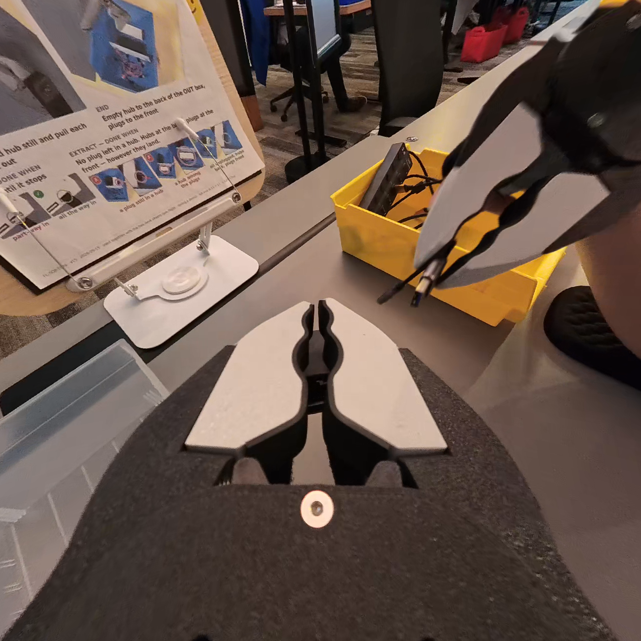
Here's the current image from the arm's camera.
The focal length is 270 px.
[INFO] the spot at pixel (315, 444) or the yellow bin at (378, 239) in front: the spot at pixel (315, 444)
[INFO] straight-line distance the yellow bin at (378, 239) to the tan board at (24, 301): 40.2 centimeters
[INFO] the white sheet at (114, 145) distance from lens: 26.8 centimeters
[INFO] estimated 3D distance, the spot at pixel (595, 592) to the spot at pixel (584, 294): 31.7 centimeters
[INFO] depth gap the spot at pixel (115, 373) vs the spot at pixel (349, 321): 16.8 centimeters
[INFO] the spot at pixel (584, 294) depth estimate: 35.7 centimeters
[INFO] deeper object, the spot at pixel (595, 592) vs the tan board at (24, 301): the tan board at (24, 301)
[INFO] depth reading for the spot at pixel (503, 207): 20.2 centimeters
